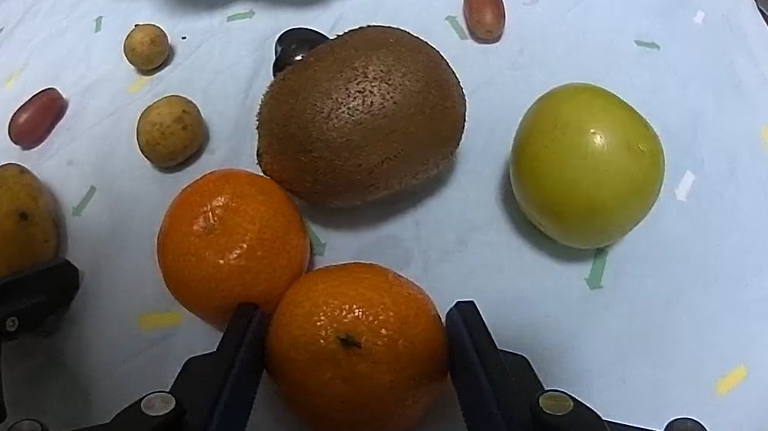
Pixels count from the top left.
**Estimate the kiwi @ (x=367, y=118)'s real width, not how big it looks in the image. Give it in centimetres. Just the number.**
6.1

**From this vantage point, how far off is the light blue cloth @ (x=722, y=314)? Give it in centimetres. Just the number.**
11.9

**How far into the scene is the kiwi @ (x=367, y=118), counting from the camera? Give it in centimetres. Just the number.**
12.0

